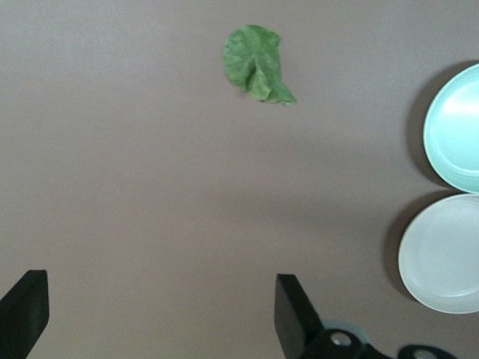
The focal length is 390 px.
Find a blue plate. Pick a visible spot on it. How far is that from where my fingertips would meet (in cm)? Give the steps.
Where the fingertips would meet: at (162, 293), depth ≈ 16.4 cm
Blue plate: at (464, 120), depth ≈ 57.0 cm
Ahead = object depth − fingertip depth = 57.0 − 16.4 = 40.6 cm
Right of the fingertips ≈ 42.3 cm
Down from the fingertips ≈ -10.2 cm
Total distance = √(ahead² + right² + down²) = √(40.6² + 42.3² + (-10.2)²) = 59.5 cm
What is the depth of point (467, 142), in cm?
57.5
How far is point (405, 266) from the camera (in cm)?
60.5
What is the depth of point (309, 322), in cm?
11.5
